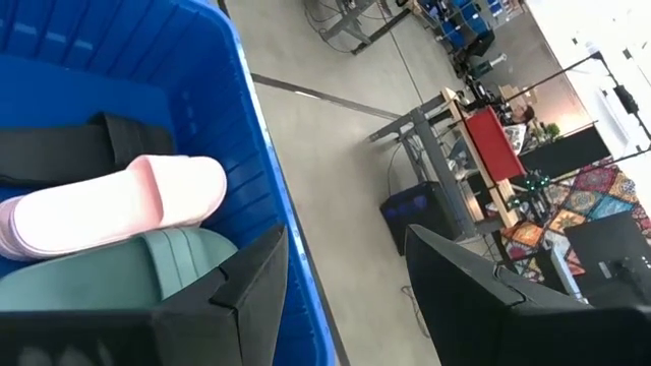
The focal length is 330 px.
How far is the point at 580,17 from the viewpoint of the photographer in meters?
4.702

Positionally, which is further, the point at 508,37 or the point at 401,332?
the point at 508,37

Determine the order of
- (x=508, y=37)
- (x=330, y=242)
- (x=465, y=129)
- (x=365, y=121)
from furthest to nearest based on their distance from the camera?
(x=508, y=37) > (x=365, y=121) > (x=465, y=129) > (x=330, y=242)

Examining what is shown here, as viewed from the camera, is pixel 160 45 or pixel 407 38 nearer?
pixel 160 45

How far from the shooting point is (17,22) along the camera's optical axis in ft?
1.355

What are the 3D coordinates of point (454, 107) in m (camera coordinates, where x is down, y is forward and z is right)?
(-0.605, 2.744, 1.084)

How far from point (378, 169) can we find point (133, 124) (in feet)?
9.139

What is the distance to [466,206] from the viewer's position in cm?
267.2

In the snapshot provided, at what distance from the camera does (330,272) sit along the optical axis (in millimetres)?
2062

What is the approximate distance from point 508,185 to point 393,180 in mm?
990

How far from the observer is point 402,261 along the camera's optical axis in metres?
2.764

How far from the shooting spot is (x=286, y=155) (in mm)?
2229

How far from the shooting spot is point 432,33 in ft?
22.725

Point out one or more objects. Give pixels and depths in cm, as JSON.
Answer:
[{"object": "green slide", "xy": [121, 275], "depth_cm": 35.0}, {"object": "pink slide", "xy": [121, 207], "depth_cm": 37.6}]

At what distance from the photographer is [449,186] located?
277.9cm

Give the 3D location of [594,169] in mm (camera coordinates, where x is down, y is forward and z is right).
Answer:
(-117, 3520, 2904)

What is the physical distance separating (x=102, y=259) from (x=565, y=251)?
3.174 metres

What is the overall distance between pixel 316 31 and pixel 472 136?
1888 millimetres
